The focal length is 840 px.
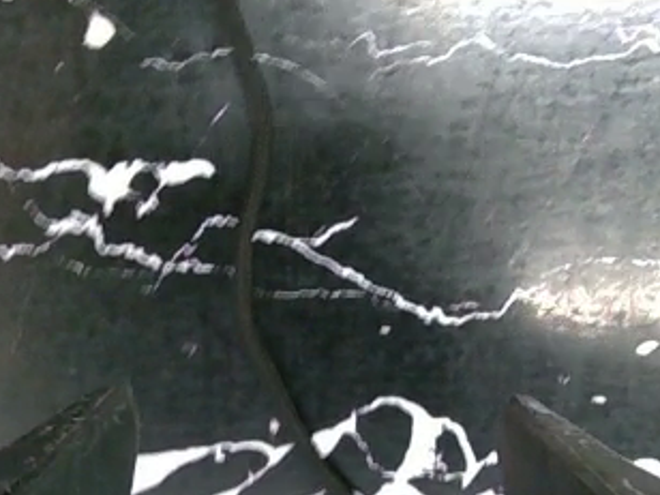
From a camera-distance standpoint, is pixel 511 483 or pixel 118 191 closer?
pixel 511 483

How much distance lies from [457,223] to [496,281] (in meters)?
0.01

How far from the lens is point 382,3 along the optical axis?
6.68 inches

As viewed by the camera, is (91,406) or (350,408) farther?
(350,408)

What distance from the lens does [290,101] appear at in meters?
0.17

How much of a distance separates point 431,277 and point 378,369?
0.93 inches

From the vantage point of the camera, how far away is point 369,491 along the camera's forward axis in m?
0.19

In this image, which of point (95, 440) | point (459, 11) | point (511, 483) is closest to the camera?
point (95, 440)

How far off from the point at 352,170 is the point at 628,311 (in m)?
0.07

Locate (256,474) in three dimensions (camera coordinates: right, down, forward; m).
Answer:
(-0.017, 0.052, 0.189)

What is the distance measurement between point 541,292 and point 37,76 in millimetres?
115

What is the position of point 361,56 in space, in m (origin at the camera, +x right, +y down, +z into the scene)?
(0.006, -0.038, 0.172)

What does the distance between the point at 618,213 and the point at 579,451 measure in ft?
0.24

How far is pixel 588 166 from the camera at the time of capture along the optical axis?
0.567ft

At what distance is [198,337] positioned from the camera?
0.604 ft

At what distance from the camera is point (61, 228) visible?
7.15 inches

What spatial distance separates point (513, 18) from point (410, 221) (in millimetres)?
45

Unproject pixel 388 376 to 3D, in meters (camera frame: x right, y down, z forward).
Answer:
(0.013, 0.029, 0.183)

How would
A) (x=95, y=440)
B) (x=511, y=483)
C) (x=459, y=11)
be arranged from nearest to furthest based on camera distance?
(x=95, y=440), (x=511, y=483), (x=459, y=11)

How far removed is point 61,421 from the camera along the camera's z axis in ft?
0.40

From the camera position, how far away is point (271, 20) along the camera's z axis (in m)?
0.17

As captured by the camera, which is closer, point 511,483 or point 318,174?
point 511,483

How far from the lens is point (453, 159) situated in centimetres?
17.4
